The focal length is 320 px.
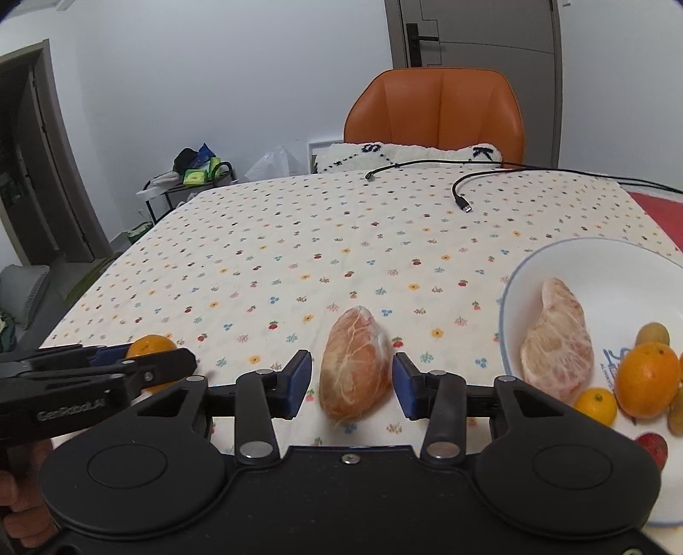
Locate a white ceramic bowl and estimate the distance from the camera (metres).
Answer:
(567, 260), 0.182 metres

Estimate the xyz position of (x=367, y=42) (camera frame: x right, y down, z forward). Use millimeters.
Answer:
(79, -1165, 1231)

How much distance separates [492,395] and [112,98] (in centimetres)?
258.0

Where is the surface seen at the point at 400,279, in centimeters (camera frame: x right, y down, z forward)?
(3.8, -0.2, 24.3)

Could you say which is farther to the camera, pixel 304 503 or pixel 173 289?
pixel 173 289

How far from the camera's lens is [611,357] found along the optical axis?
14.5 cm

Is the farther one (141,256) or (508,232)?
(141,256)

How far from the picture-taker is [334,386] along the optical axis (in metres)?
0.13

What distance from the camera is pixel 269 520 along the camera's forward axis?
0.127 feet

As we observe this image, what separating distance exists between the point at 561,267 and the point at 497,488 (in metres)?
0.19

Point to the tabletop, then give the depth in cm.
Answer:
(298, 238), 31.7 cm

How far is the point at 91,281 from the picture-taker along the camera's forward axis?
1866 mm

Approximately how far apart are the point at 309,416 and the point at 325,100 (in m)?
1.65

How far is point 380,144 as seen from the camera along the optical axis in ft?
2.42

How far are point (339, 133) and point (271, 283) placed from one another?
1.52 metres

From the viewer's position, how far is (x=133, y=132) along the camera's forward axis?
1.65 m

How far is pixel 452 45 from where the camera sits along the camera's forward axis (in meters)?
1.16

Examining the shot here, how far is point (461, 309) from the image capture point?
0.21 meters

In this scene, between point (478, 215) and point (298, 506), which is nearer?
point (298, 506)
